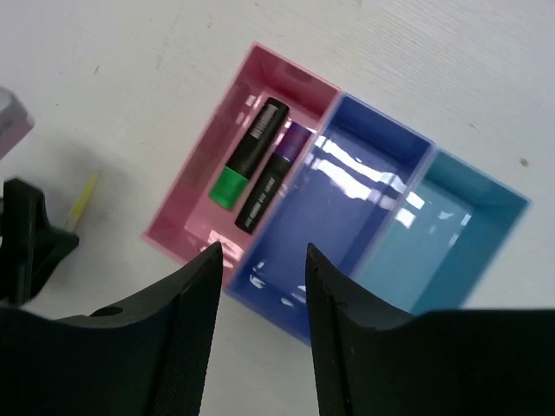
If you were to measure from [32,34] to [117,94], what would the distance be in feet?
0.363

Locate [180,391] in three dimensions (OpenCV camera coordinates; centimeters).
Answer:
(-2.5, 4.5, 8.6)

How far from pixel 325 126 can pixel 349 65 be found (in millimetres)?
101

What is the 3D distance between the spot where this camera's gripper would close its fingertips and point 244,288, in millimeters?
123

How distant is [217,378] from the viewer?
1.051 feet

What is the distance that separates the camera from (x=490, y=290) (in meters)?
0.296

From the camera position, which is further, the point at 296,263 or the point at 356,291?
the point at 296,263

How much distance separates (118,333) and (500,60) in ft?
1.182

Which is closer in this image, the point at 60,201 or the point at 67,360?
the point at 67,360

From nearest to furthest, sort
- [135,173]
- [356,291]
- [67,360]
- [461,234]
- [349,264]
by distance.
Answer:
[67,360]
[356,291]
[349,264]
[461,234]
[135,173]

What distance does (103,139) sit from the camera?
0.330 metres

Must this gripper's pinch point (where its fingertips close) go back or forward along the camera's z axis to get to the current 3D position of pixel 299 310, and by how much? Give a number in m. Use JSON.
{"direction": "forward", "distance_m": 0.137}

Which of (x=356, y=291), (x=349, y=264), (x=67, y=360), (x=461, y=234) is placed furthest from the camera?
(x=461, y=234)

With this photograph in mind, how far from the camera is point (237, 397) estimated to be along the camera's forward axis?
31.9 centimetres

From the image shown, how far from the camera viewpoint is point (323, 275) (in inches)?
4.22

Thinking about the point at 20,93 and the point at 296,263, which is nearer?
the point at 296,263

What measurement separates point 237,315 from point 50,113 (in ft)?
0.894

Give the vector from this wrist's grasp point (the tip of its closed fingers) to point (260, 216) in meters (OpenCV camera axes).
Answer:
(-0.009, -0.014, 0.148)

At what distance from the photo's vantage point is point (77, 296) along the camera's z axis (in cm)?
33.4

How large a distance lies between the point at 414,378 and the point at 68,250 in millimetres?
337

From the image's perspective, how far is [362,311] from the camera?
78mm

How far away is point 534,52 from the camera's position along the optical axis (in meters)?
0.291

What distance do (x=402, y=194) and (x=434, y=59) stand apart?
0.150 m

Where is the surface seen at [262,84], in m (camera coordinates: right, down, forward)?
(-0.014, -0.116, 0.304)

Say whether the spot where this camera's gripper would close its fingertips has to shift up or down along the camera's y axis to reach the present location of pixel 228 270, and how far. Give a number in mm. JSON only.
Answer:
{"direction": "down", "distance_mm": 36}

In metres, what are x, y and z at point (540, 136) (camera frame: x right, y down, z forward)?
(0.228, -0.066, 0.291)

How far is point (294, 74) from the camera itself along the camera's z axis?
0.255m
